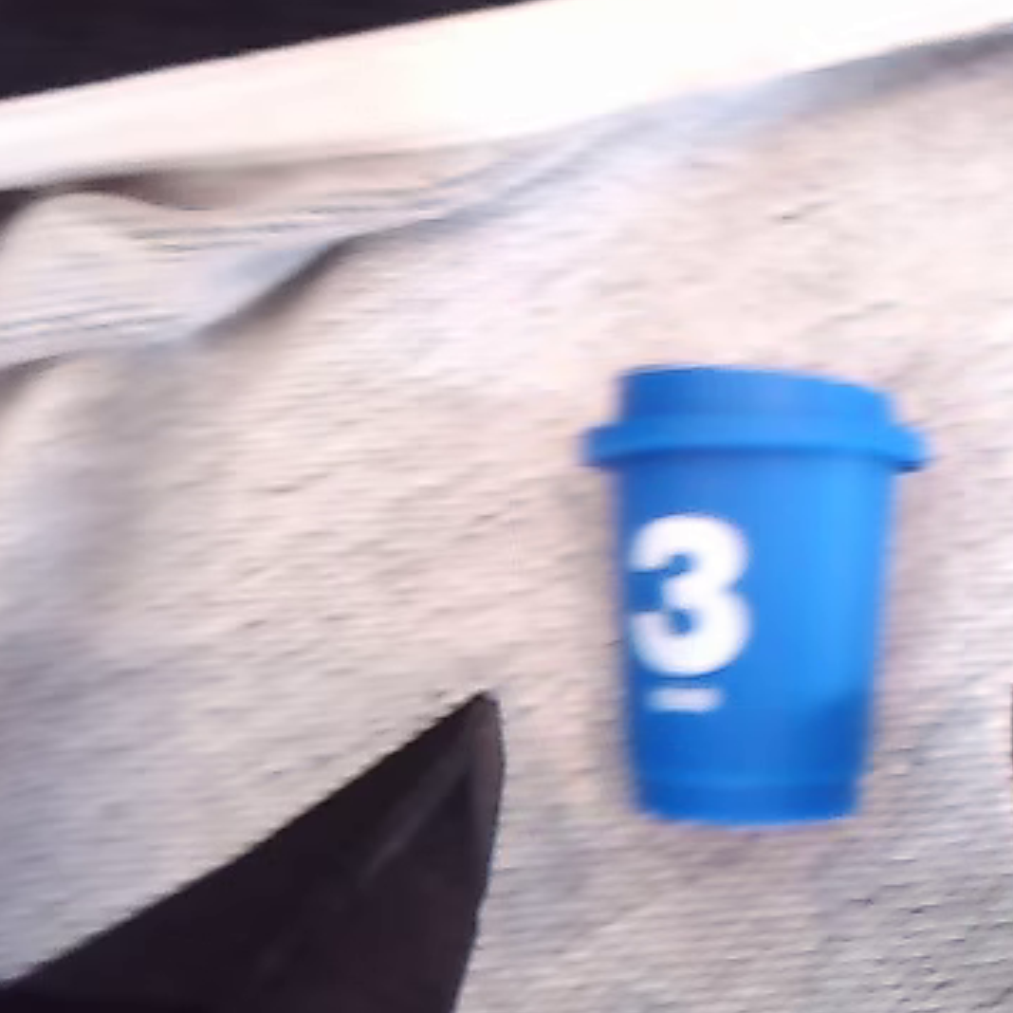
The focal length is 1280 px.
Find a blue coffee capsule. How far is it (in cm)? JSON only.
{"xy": [746, 593], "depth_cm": 13.0}
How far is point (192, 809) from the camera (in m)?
0.150
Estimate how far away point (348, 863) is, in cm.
9.6
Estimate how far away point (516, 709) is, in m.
0.151
